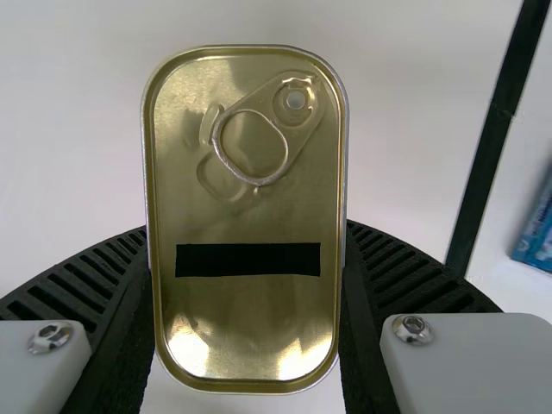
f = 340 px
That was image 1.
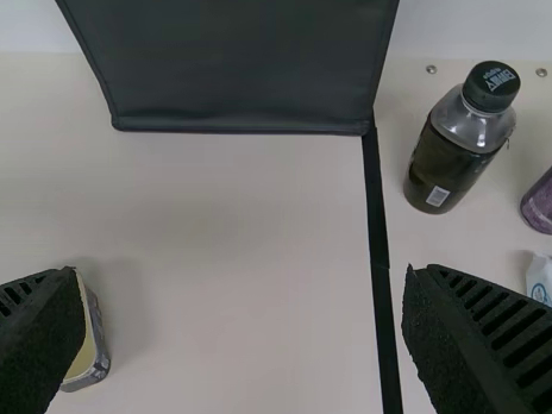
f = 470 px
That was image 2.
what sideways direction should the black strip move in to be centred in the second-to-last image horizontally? Left
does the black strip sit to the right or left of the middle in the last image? Right
